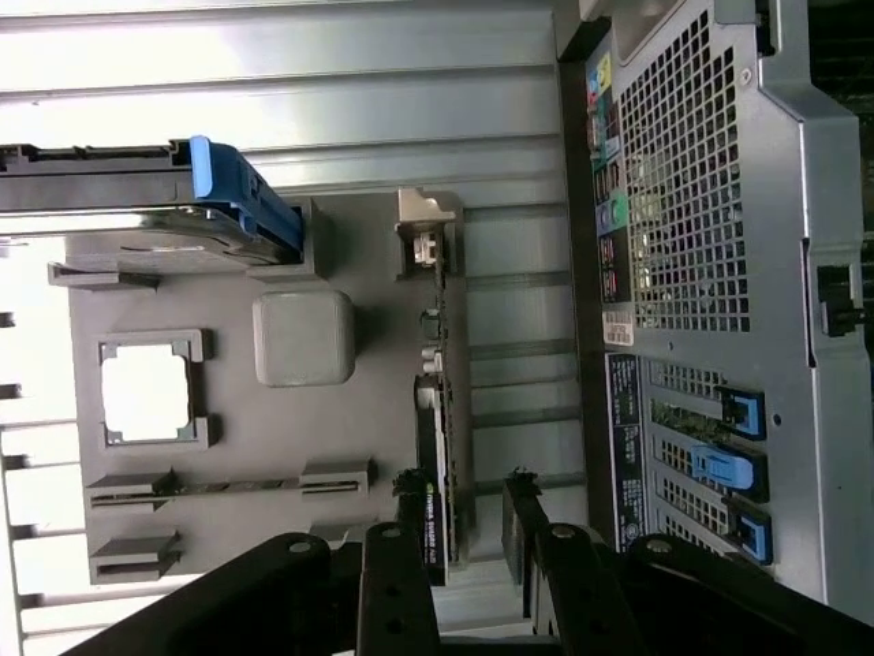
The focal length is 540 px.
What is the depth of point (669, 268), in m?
0.219
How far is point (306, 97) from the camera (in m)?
0.299
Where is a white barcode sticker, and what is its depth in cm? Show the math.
Location: (617, 320)
Edge pixels: (617, 310), (617, 345)
Span in pixels = 345 - 310 = 35 px
Actual span: about 1.8 cm
Depth = focal length * actual span / span in pixels = 540 * 1.8 / 35 = 27.8 cm
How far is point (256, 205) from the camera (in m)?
0.174
